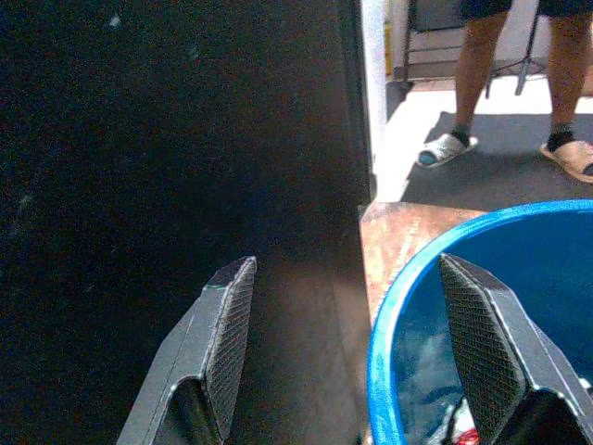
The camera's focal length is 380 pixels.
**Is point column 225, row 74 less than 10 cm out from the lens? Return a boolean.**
false

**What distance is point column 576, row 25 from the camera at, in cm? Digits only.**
104.7

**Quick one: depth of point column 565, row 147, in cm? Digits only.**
120.4

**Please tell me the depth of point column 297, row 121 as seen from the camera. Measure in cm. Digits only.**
26.9

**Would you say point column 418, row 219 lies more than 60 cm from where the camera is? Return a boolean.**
true

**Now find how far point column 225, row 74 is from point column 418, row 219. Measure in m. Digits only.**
1.031

